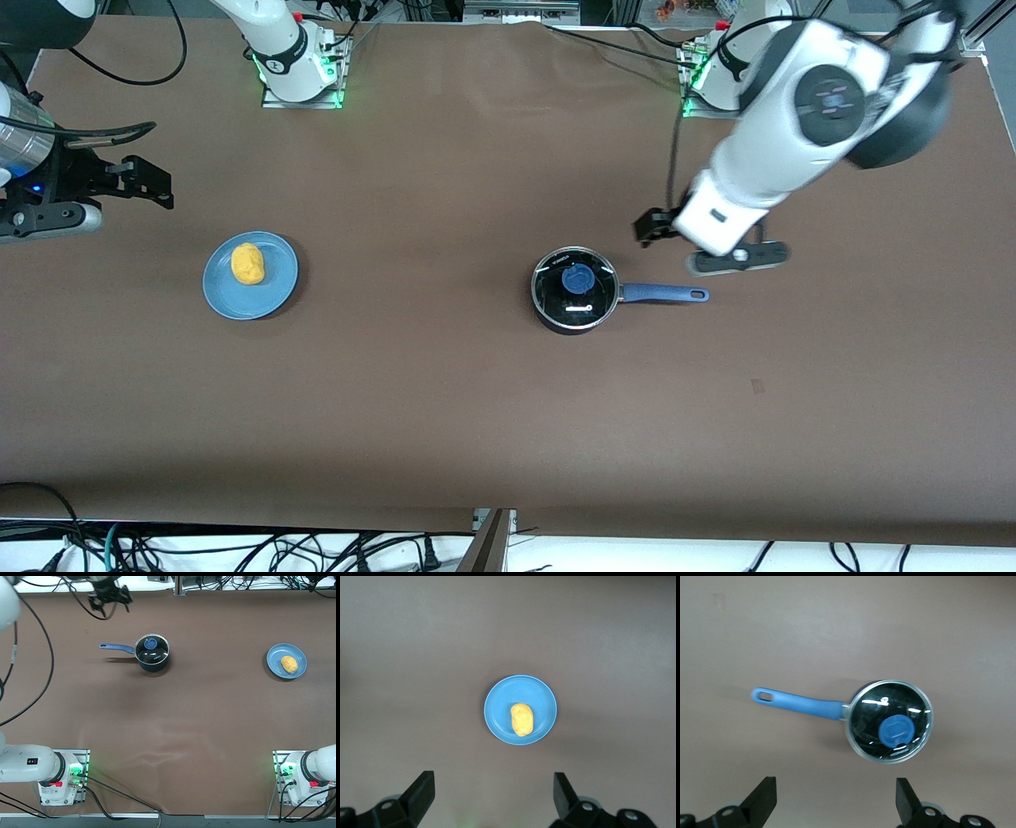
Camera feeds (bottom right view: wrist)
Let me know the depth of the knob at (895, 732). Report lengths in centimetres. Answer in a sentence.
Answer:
Seen from the camera, the knob at (895, 732) lies at a depth of 35.7 centimetres.
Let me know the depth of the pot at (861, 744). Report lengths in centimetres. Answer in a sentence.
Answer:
Seen from the camera, the pot at (861, 744) lies at a depth of 40.9 centimetres.
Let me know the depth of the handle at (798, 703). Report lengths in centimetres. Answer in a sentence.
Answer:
Seen from the camera, the handle at (798, 703) lies at a depth of 37.6 centimetres.
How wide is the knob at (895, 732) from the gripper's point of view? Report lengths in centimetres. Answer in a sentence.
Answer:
To fit around the knob at (895, 732), the fingers should spread 6.6 centimetres.
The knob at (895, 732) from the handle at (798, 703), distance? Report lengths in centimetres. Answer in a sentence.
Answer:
As the crow flies, the knob at (895, 732) to the handle at (798, 703) is 18.3 centimetres.
